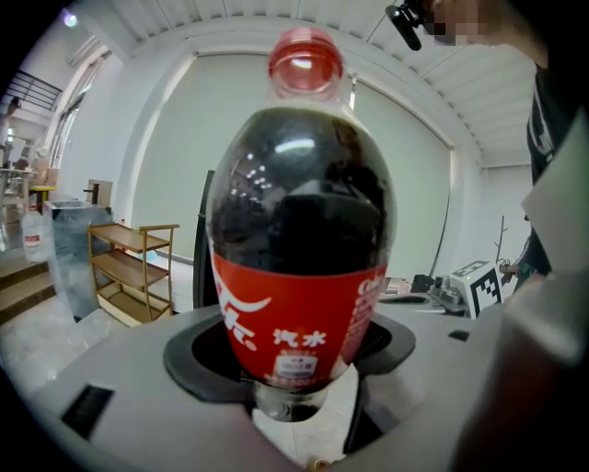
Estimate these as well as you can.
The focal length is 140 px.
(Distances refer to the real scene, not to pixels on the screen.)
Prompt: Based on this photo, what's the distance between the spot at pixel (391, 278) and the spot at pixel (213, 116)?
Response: 2.444 m

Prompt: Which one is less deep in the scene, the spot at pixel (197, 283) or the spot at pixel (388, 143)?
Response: The spot at pixel (197, 283)

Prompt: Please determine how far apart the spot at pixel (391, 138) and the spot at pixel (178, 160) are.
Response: 2.065 m

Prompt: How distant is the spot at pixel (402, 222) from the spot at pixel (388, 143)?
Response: 0.851 m

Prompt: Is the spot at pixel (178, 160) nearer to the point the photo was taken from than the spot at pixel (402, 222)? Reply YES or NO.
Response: YES

